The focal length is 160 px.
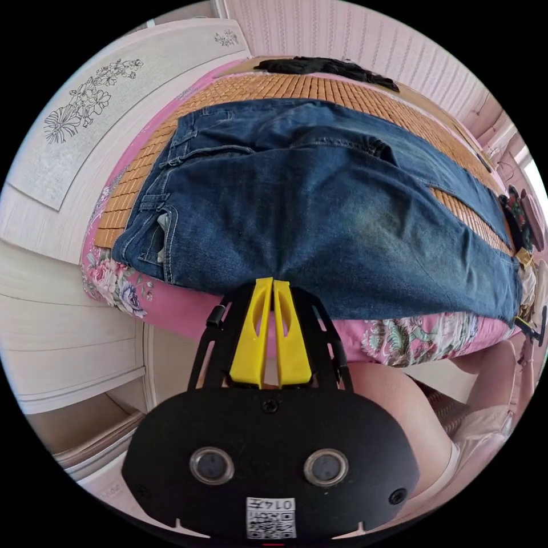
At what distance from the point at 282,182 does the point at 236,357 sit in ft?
0.565

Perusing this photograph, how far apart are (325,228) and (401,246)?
9.0 centimetres

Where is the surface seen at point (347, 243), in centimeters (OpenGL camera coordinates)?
(7.0, 3.5, -14.4)

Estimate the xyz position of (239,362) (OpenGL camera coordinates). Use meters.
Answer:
(-0.016, -0.037, -0.066)

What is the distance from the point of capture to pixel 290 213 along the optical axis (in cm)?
15.6

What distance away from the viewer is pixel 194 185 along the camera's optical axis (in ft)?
0.553

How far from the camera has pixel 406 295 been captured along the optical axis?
13.3 cm

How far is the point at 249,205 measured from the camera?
16.3 cm

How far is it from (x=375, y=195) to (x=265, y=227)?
13.3 cm

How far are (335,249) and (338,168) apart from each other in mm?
105

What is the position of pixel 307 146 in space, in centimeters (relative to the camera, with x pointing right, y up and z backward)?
(4.1, 16.6, -15.9)

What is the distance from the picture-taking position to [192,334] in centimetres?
19.0

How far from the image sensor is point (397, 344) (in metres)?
0.152

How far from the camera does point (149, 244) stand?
0.163 meters

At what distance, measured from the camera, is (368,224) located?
14.7 cm

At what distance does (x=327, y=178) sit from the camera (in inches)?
6.12

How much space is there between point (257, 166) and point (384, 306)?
210mm

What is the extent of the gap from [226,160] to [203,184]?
4.2cm
